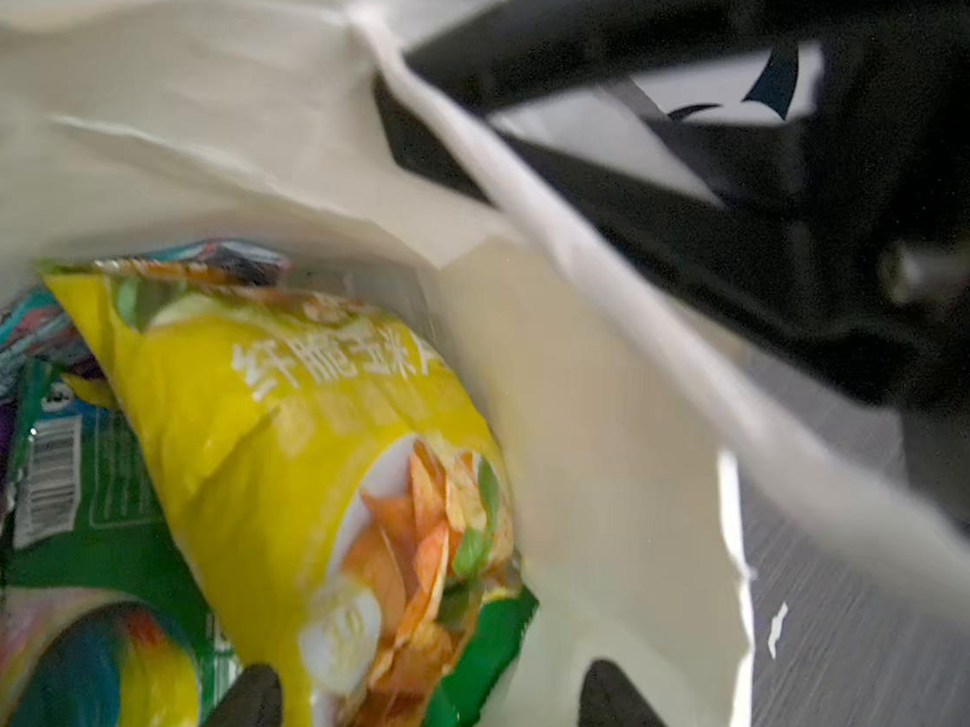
[request] Sliding the green packet @ x=85, y=552 straight sideways out of the frame, which way is the shorter trip, right or left?
[reply] Left.
[request] If the arm was aimed at the yellow packet @ x=325, y=458 but stopped at the green packet @ x=85, y=552, on which side of its target did it miss, right or left?
[reply] Left.
